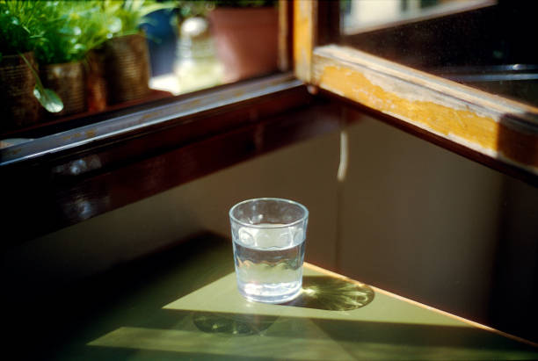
**The glass of water at (x=269, y=248): how wide? Measure in centimetres.**
6.8 centimeters

**please estimate depth for the glass of water at (x=269, y=248)
Measure in centimetres.**
79.7 centimeters

**What's the span of the glass of water at (x=269, y=248) along its longest direction? Measure in centimetres.**
10.1 centimeters

